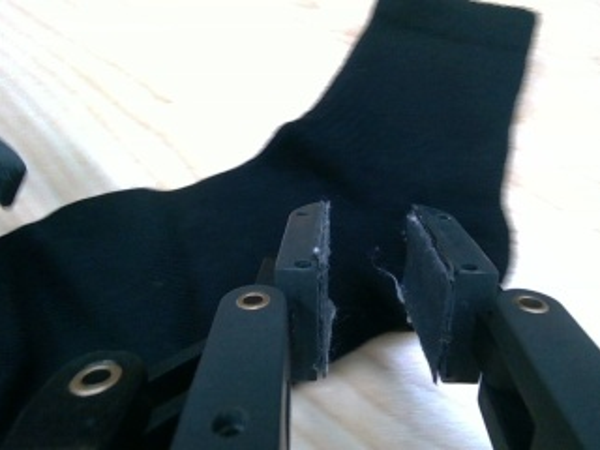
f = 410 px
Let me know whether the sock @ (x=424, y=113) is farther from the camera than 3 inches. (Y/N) Y
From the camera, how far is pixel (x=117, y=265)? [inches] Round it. 5 inches
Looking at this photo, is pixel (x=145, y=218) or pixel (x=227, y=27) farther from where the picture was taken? Pixel (x=227, y=27)
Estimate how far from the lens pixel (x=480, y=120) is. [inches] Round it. 7 inches
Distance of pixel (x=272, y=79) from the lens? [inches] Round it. 7 inches
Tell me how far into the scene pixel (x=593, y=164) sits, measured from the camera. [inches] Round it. 6 inches
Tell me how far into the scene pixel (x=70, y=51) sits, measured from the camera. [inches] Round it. 8 inches
